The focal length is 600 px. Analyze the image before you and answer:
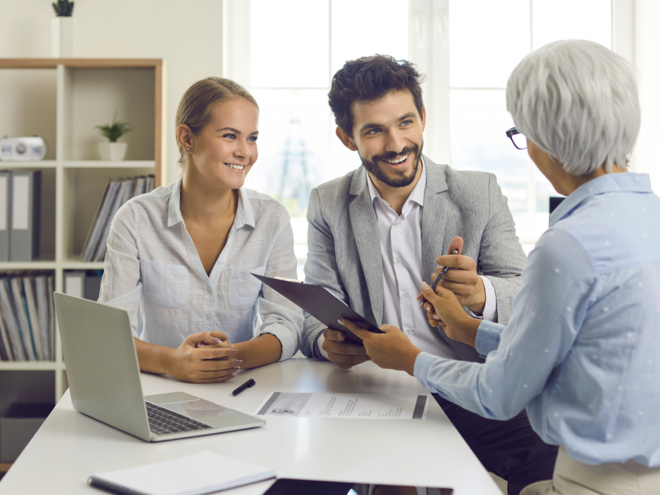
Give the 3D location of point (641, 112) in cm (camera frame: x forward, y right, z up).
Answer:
(91, 46, 20)

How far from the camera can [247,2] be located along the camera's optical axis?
2787mm

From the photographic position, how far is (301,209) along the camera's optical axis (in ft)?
9.51

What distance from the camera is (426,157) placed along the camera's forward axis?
1829 millimetres

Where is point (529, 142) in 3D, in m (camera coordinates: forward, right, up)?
(0.97, 0.32, 0.17)

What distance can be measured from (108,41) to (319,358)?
181 cm

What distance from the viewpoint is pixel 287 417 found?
1085mm

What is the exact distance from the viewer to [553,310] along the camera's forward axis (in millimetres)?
843

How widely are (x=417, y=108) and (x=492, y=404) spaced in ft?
3.32

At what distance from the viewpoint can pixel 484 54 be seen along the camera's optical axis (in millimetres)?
2859

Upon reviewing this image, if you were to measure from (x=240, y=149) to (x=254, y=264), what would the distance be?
324mm

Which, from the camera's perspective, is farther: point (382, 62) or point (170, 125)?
point (170, 125)

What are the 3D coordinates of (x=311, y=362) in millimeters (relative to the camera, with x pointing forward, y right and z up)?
(1524, -48, -290)

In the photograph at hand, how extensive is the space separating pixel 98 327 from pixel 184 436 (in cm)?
23

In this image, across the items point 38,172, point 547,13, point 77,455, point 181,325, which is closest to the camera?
point 77,455

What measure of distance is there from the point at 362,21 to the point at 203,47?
758mm

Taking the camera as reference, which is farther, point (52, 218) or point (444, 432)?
point (52, 218)

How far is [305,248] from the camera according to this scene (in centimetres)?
290

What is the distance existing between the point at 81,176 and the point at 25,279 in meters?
0.51

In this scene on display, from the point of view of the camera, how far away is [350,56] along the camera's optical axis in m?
2.83

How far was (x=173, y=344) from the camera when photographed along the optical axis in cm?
165

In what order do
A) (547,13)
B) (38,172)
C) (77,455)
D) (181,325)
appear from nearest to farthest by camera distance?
1. (77,455)
2. (181,325)
3. (38,172)
4. (547,13)

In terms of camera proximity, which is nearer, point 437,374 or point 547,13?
point 437,374
